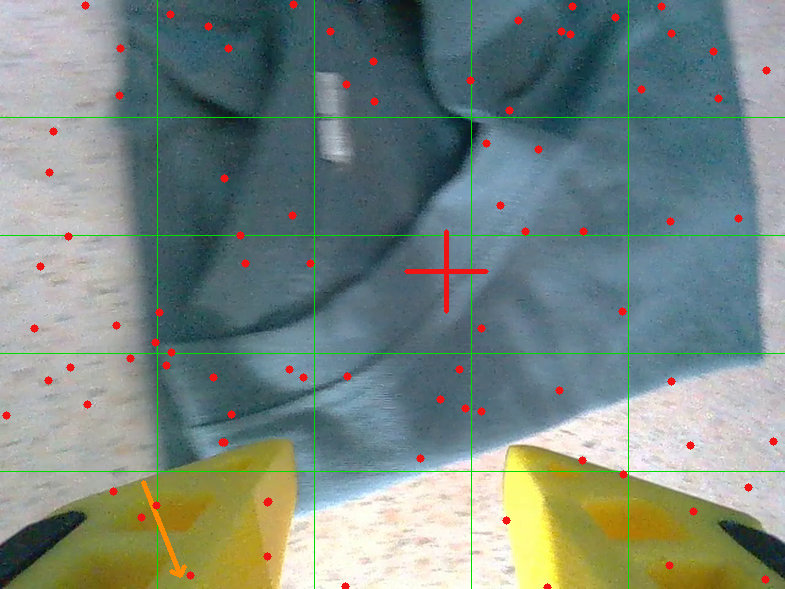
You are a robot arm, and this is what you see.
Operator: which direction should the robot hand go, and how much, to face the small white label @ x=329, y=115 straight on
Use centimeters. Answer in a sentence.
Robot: Centering the claw on the small white label @ x=329, y=115 means moving it 2.4 centimetres left and 5.4 centimetres up.
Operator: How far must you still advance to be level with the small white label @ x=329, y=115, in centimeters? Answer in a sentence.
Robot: Along the gripper's pointing direction, the small white label @ x=329, y=115 lies ahead of the fingertips by 10.0 centimetres.
